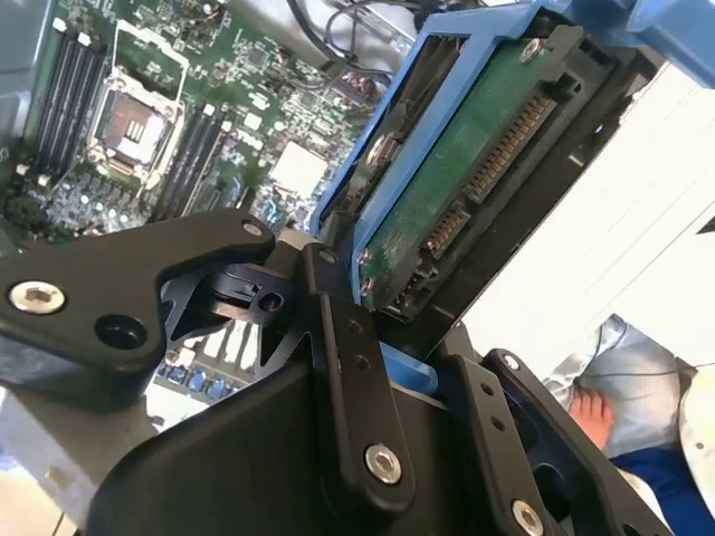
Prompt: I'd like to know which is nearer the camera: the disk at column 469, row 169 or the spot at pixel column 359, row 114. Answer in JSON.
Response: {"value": "disk at column 469, row 169"}

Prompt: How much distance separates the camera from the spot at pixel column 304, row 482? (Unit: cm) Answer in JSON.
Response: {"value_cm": 6.5}

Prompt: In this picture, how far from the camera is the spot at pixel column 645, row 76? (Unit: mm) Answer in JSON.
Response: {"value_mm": 84}

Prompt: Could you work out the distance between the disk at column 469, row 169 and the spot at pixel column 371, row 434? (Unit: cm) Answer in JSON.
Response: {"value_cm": 6.2}

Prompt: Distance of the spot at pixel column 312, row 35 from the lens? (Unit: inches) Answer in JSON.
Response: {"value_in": 16.5}

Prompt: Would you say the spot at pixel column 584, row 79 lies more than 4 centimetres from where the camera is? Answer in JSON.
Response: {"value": true}

